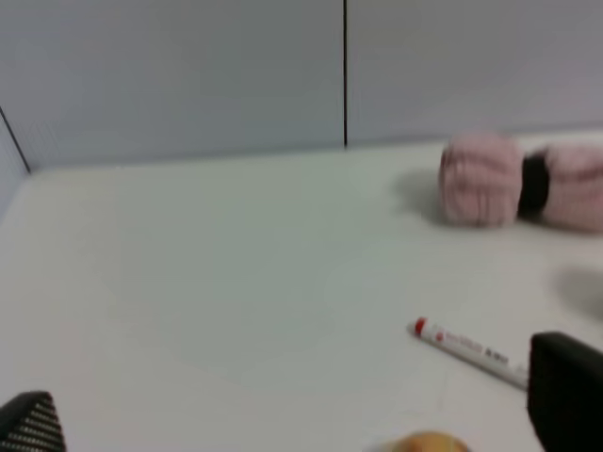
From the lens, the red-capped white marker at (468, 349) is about 19.0 in away.
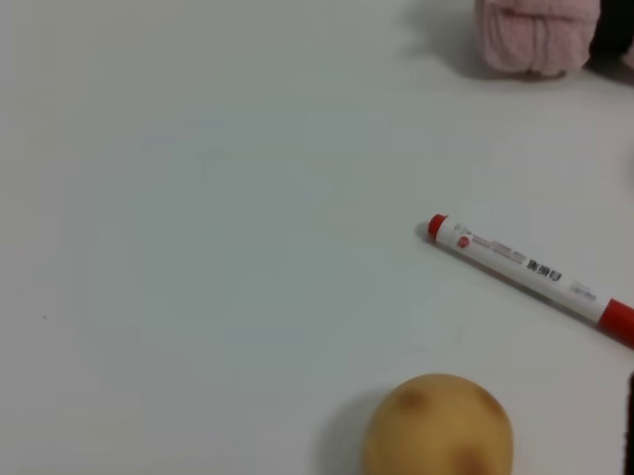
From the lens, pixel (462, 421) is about 13.6 in away.
